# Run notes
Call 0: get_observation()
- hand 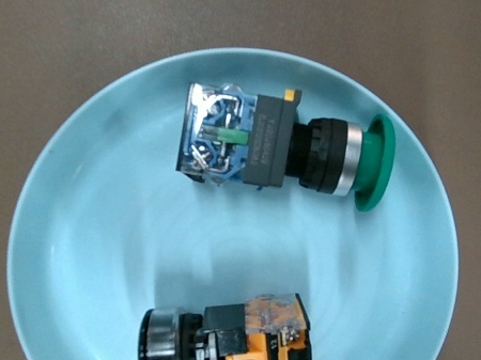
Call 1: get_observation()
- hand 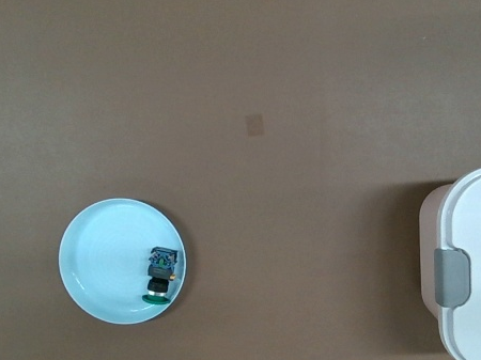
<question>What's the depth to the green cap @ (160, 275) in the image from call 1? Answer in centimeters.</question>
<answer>58.4 cm</answer>
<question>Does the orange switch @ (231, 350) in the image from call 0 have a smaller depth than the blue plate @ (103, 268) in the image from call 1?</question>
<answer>Yes</answer>
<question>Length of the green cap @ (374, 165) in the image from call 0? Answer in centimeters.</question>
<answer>3.6 cm</answer>
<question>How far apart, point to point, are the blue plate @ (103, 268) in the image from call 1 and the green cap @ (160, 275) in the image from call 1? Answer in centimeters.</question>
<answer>9.8 cm</answer>
